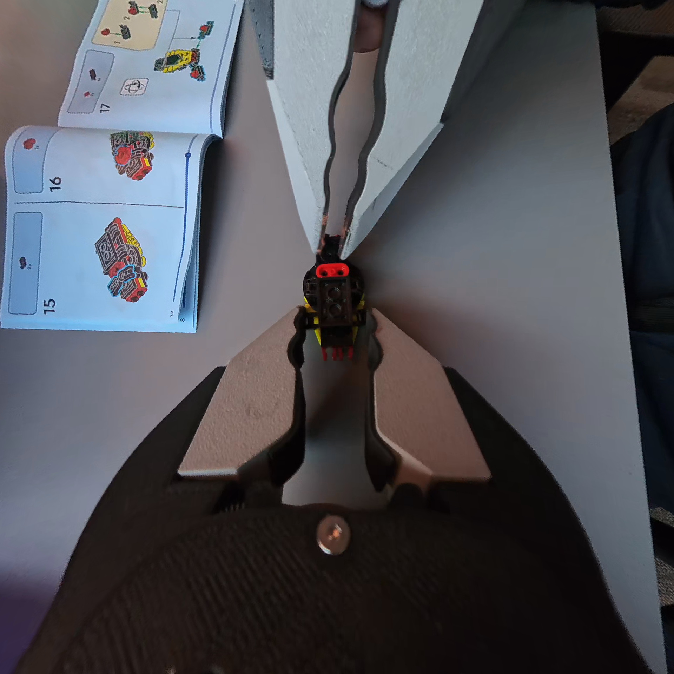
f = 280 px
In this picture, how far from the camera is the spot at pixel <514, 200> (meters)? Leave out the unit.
0.175

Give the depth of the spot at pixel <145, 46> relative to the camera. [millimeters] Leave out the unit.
198

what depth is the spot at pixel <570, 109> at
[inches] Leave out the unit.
7.6

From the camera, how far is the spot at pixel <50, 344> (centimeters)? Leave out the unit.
14.9

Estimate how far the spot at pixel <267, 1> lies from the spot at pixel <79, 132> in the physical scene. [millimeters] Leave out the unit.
142

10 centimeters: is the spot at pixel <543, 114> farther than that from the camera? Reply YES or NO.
YES.

